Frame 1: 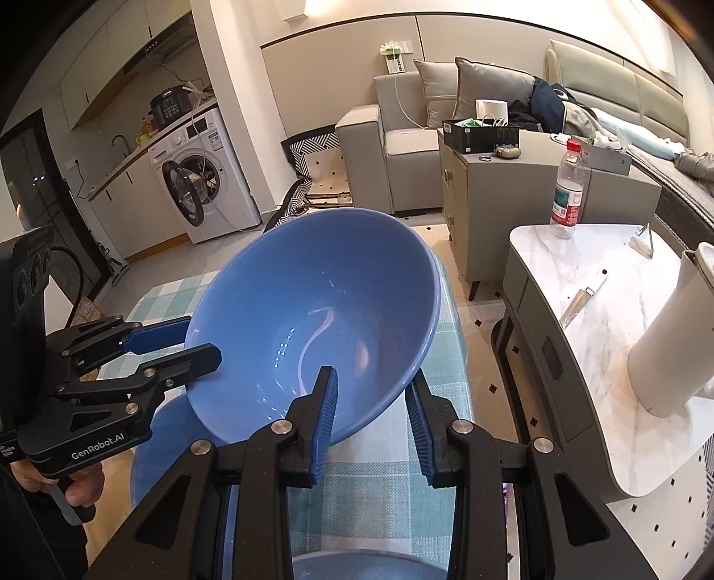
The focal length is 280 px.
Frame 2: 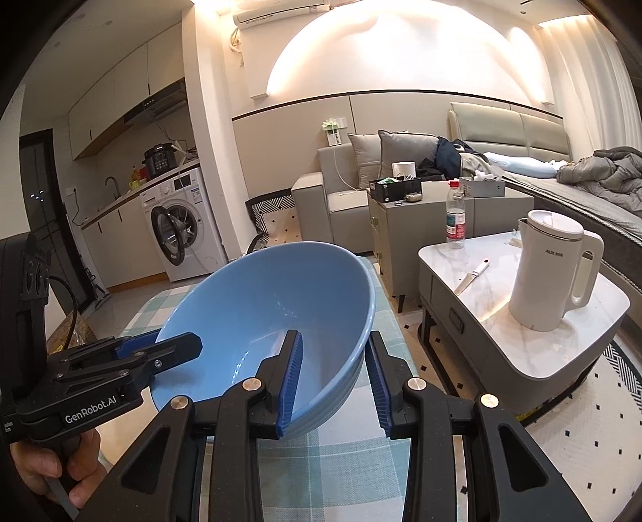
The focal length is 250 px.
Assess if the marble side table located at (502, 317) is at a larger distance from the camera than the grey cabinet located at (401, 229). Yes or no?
No
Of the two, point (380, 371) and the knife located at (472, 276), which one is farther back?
knife located at (472, 276)
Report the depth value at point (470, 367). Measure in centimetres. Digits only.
52.8
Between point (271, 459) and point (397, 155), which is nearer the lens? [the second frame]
point (271, 459)
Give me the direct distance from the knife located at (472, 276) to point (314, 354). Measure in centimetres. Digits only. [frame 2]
57.0
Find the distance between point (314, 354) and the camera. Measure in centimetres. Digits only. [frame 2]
18.7
